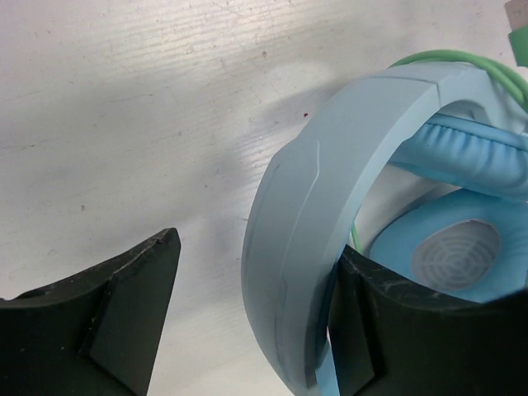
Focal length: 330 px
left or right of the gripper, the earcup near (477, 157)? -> right
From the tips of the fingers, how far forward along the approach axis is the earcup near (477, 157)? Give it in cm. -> around 3cm
